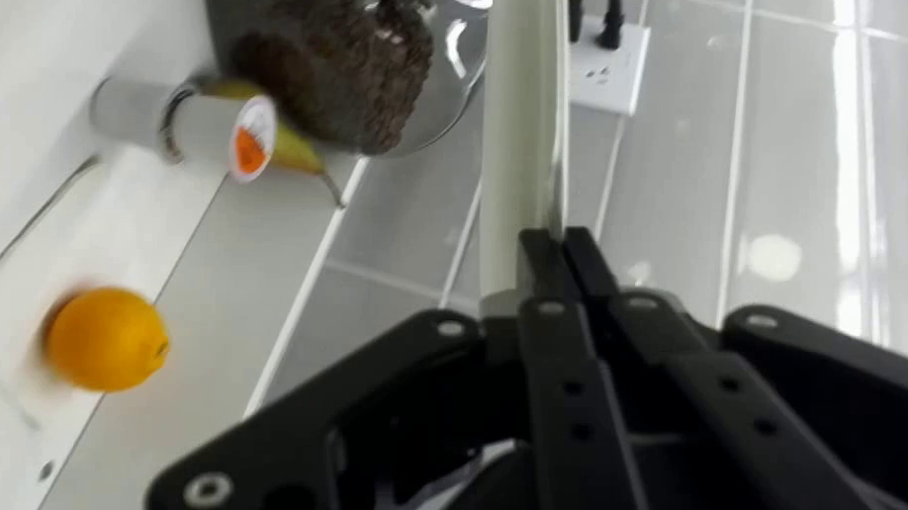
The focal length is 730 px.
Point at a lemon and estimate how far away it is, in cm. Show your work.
Position in the image: (107, 345)
Opposite edges: (72, 299), (140, 383)
Apparent size = sqrt((140 - 72)^2 + (383 - 299)^2) = 108 px
Physical size ≈ 6.6 cm
Depth = focal length * physical size / apparent size = 730 * 6.6 / 108 = 44.6 cm
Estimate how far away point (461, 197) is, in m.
0.629
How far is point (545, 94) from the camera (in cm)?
16.7
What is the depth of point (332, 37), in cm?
48.7
